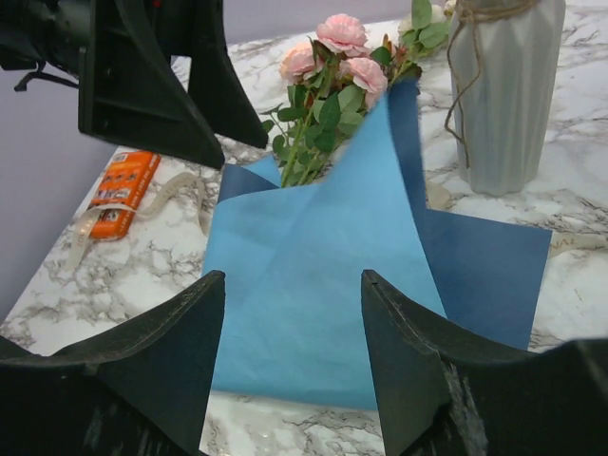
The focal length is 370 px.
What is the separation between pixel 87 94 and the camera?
215 mm

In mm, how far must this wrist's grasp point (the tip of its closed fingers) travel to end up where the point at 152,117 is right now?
151

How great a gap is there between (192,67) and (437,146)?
1.049 ft

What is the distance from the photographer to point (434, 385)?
62 millimetres

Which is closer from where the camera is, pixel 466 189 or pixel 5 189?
pixel 466 189

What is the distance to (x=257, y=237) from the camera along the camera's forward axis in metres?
0.46

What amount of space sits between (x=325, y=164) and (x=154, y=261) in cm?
30.1

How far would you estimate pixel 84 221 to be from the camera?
0.64 metres

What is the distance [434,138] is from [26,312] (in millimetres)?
720

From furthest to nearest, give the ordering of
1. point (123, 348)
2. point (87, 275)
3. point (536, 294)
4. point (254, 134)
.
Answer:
point (87, 275) → point (536, 294) → point (254, 134) → point (123, 348)

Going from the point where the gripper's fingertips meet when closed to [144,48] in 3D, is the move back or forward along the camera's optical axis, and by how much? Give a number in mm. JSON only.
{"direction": "forward", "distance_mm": 58}

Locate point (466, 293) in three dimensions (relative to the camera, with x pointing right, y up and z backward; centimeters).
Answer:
(16.1, -6.3, -37.4)

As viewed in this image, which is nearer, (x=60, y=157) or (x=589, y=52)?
(x=589, y=52)

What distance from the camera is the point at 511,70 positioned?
0.917ft

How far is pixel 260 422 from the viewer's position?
39.3 centimetres

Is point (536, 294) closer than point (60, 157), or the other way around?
point (536, 294)

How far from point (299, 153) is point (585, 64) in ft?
1.23

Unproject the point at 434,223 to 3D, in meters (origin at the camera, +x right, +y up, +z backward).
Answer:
(0.145, 0.007, -0.422)

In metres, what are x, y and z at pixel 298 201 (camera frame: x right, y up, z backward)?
(-0.009, 0.034, -0.451)

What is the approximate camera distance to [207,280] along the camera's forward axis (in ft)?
0.43

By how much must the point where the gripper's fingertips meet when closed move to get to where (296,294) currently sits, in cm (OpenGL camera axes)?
(-0.4, -4.6, -23.1)

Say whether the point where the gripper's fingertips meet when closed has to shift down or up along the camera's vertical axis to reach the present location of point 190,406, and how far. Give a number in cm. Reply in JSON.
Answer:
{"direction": "down", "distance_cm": 3.0}

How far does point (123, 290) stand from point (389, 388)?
564 millimetres

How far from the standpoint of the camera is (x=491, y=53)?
0.892 feet

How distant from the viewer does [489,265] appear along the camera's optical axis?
1.236 feet

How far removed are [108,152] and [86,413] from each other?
33.98 inches

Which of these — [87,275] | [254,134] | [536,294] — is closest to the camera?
[254,134]
